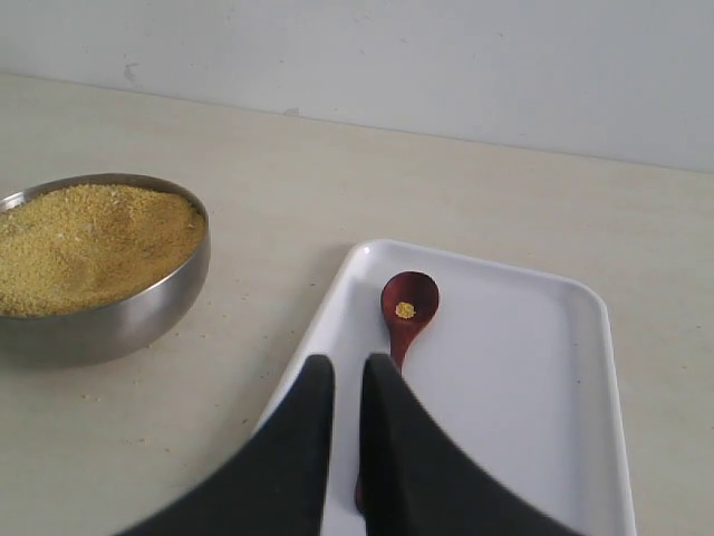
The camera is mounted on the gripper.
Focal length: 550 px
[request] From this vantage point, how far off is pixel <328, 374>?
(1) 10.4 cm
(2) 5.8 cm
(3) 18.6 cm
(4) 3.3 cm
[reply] 1
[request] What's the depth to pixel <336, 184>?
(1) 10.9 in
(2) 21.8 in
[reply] 2
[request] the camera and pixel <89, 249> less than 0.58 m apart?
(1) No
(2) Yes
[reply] 2
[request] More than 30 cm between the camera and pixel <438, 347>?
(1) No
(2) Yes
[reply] 2
